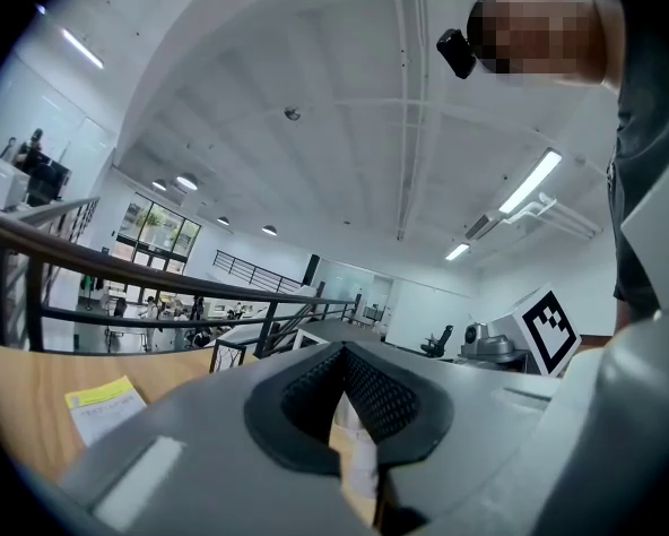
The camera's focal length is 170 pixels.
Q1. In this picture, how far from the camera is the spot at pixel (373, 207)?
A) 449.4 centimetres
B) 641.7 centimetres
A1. A)

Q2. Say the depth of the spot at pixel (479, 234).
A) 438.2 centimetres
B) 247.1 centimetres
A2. B)

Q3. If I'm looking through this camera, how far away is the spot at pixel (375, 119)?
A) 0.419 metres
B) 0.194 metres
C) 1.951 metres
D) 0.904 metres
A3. C)

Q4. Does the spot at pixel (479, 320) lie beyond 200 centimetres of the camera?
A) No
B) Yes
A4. B)

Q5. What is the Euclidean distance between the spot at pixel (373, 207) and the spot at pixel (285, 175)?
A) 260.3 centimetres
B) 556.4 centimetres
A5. A)

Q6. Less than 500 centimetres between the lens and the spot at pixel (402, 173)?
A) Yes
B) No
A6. A)

